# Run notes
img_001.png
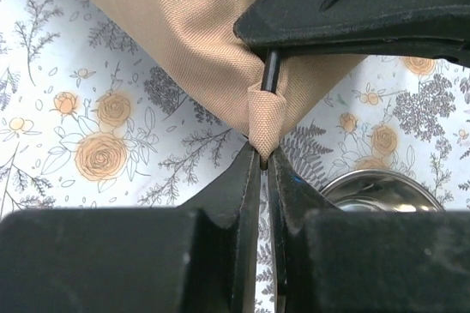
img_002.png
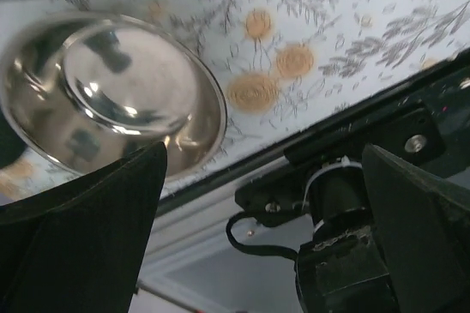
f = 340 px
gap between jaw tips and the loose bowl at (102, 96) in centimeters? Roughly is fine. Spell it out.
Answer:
Sixteen centimetres.
